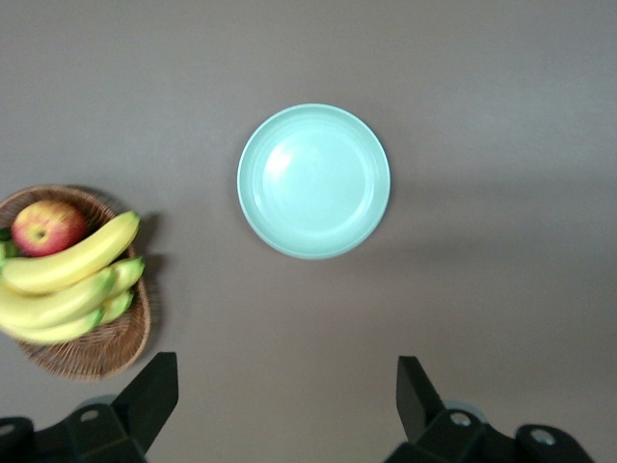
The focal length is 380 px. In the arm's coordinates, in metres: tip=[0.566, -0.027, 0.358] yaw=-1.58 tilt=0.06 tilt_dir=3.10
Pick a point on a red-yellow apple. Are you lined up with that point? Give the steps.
Red-yellow apple: pixel (48, 227)
Where the gripper would land: (304, 243)
Gap right in the image ≈ -0.313 m
Gap up in the image ≈ 0.033 m
Image right, in the arm's axes = (cos(yaw), sin(yaw)) = (cos(-1.58), sin(-1.58)) = (-0.009, -1.000)
Image up, in the arm's axes = (-sin(yaw), cos(yaw)) = (1.000, -0.009)
Move = gap right × image right + gap up × image up = -0.313 × (-0.009, -1.000) + 0.033 × (1.000, -0.009) = (0.036, 0.313) m
Target = tip + move = (0.566, -0.027) + (0.036, 0.313) = (0.602, 0.286) m
Length of the move = √(0.036² + 0.313²) = 0.315 m
Lined up (within 0.02 m)? 0.315 ≥ 0.02, so no
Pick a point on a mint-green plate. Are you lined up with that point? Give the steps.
Mint-green plate: pixel (313, 173)
Where the gripper would land: (304, 243)
Gap right in the image ≈ 0.013 m
Gap up in the image ≈ 0.094 m
Image right, in the arm's axes = (cos(yaw), sin(yaw)) = (cos(-1.58), sin(-1.58)) = (-0.009, -1.000)
Image up, in the arm's axes = (-sin(yaw), cos(yaw)) = (1.000, -0.009)
Move = gap right × image right + gap up × image up = 0.013 × (-0.009, -1.000) + 0.094 × (1.000, -0.009) = (0.094, -0.014) m
Target = tip + move = (0.566, -0.027) + (0.094, -0.014) = (0.660, -0.041) m
Length of the move = √(0.094² + (-0.014)²) = 0.095 m
Lined up (within 0.02 m)? 0.095 ≥ 0.02, so no
